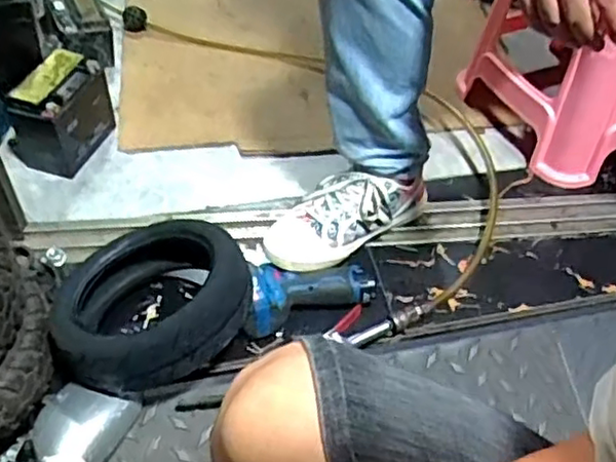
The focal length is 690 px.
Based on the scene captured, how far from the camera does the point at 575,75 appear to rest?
1.039 metres

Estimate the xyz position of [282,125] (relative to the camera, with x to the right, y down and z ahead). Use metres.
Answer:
(-0.042, -0.179, 1.175)

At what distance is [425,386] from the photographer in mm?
438

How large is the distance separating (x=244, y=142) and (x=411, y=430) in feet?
2.680

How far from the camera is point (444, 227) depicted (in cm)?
101.6

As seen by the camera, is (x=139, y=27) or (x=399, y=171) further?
(x=139, y=27)

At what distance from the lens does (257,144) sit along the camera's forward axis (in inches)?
45.86

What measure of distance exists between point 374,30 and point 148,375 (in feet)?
1.500

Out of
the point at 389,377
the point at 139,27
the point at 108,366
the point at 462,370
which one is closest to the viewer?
the point at 389,377

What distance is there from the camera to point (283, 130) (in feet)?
3.852

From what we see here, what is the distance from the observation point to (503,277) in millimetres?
962

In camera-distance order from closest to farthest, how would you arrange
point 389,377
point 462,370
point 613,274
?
point 389,377, point 462,370, point 613,274

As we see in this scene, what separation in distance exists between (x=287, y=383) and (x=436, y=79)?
1.158 meters

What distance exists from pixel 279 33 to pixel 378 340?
0.731m

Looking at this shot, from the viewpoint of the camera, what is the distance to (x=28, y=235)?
3.207 feet

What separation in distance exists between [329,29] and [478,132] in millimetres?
465

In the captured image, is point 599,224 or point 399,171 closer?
point 399,171

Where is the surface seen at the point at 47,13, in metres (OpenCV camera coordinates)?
(-0.436, -0.365, 1.184)

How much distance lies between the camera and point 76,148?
1071 mm

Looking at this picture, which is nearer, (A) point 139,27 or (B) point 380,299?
(B) point 380,299

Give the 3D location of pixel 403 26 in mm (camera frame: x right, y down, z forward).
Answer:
(111, -236, 788)

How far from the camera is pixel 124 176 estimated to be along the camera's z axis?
1.047 meters

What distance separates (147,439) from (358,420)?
47.6 centimetres
